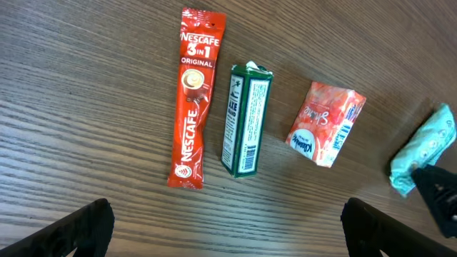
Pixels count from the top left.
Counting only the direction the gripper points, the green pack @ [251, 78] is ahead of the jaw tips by 109 mm.
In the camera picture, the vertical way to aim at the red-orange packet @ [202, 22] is up.
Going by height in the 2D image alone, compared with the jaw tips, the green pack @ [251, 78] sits higher.
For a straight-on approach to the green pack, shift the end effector 18 mm to the right and 28 mm up.
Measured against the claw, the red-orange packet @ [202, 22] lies left.
